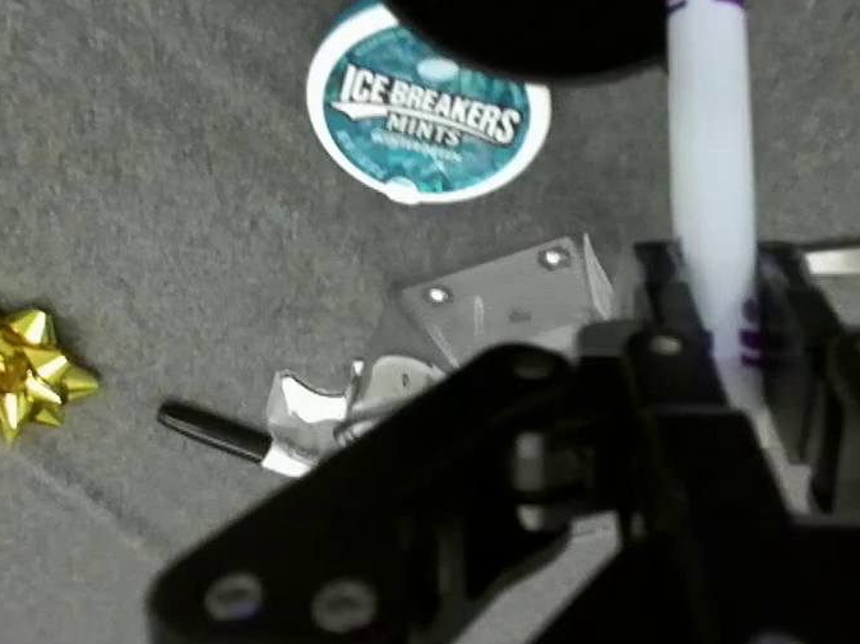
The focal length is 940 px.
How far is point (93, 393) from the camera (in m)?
0.422
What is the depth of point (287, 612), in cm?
8.1
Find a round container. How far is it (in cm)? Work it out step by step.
Location: (433, 128)
Edges: (311, 63), (522, 171)
Size in pixels = √((522 − 311)² + (171 − 63)²) = 237 px
Real size ≈ 7.7 cm
Distance from the camera = focal length × real size / size in pixels = 940 × 7.7 / 237 = 30.5 cm
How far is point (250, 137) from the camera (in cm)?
33.1
